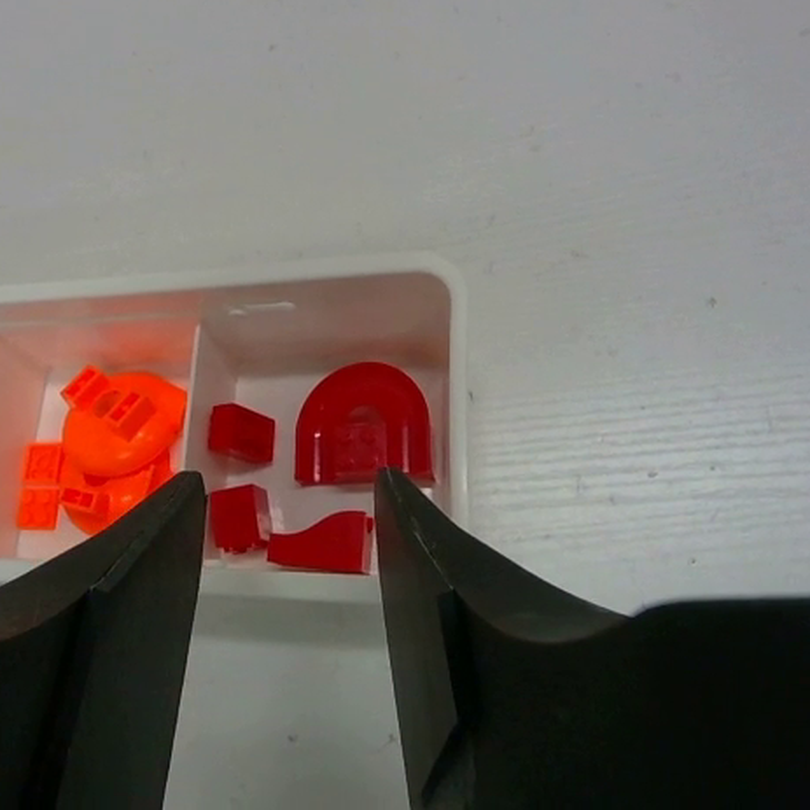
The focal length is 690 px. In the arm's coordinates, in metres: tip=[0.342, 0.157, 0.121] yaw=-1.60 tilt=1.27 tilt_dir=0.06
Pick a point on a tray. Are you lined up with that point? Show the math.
Tray: pixel (275, 289)
Going straight down, the gripper lands at: (364, 544)
Offset right in the image ≈ -0.016 m
Offset up in the image ≈ 0.074 m
Image right, in the arm's axes = (cos(yaw), sin(yaw)) = (cos(-1.60), sin(-1.60)) = (-0.029, -1.000)
Image up, in the arm's axes = (-sin(yaw), cos(yaw)) = (1.000, -0.029)
Move = offset right · image right + offset up · image up = -0.016 · (-0.029, -1.000) + 0.074 · (1.000, -0.029) = (0.074, 0.014) m
New position = tip + move = (0.342, 0.157) + (0.074, 0.014) = (0.416, 0.171) m
Length of the move = √(0.074² + 0.014²) = 0.075 m
Lined up (within 0.02 m)? 0.075 ≥ 0.02, so no
